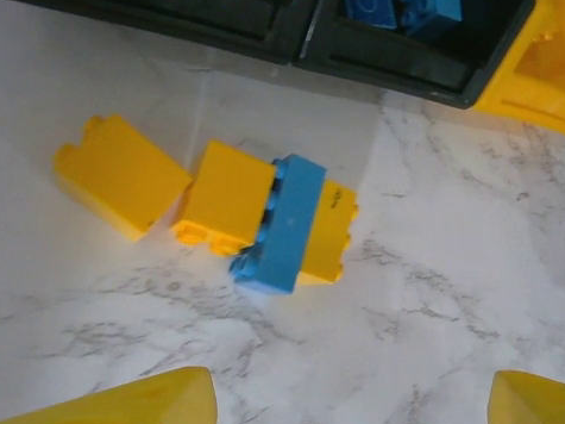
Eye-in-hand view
Question: If the image is cropped to the columns between its left edge and the small blue brick near (369, 5)'s center, is the yellow brick near (115, 173)'s center inside the crop?
Answer: Yes

Question: Using the usual image convention with the origin at the top-left corner, which has a greater row index: the small blue brick near (369, 5) or the yellow brick near (115, 173)?
Answer: The yellow brick

Question: If this photo were mirrored top-to-bottom, would the small blue brick near (369, 5) appear on the left or right of the yellow brick near (115, 173)?
Answer: Right

